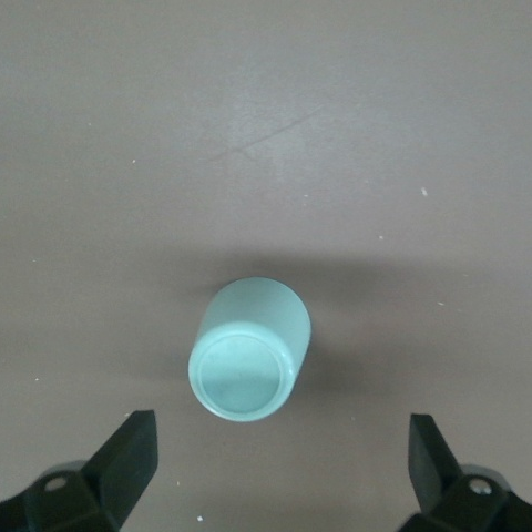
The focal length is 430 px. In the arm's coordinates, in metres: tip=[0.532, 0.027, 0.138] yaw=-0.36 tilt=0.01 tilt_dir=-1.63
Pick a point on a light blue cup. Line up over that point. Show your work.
Light blue cup: pixel (252, 343)
Spot straight below the gripper: (293, 365)
Error right in the image ≈ -0.021 m
Error up in the image ≈ 0.015 m
Image right, in the arm's axes = (cos(yaw), sin(yaw)) = (cos(-0.36), sin(-0.36)) = (0.936, -0.352)
Image up, in the arm's axes = (-sin(yaw), cos(yaw)) = (0.352, 0.936)
Move = error right · image right + error up · image up = -0.021 · (0.936, -0.352) + 0.015 · (0.352, 0.936) = (-0.014, 0.021) m
Goal = tip + move = (0.532, 0.027) + (-0.014, 0.021) = (0.518, 0.048) m
Distance to move = √((-0.014)² + 0.021²) = 0.025 m
Already lined up (within 0.02 m)? 0.025 ≥ 0.02, so no
